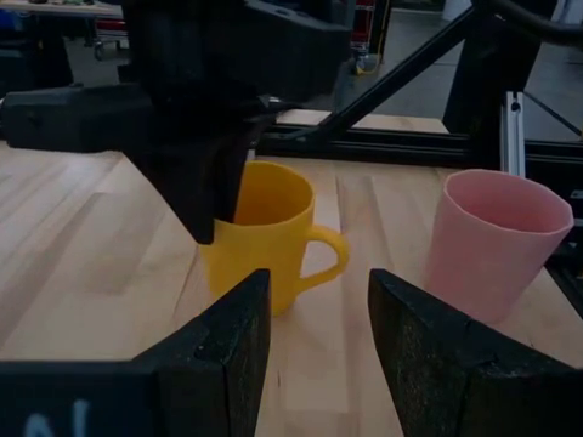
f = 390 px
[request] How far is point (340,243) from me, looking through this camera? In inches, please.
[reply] 10.8
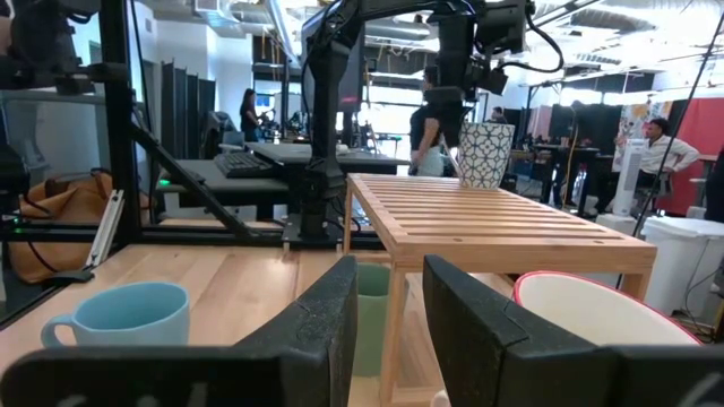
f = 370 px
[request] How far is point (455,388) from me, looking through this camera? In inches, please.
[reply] 3.2
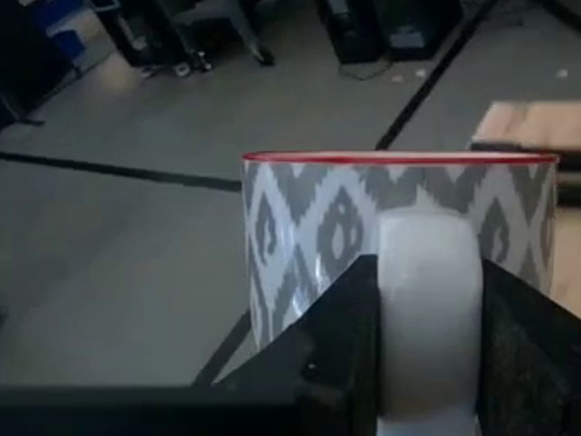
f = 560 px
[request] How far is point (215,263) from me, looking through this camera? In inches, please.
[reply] 82.8
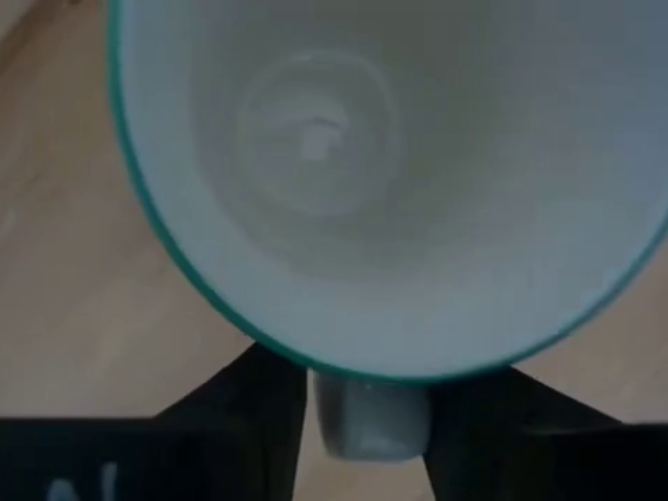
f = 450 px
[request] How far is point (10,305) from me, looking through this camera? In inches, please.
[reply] 6.3
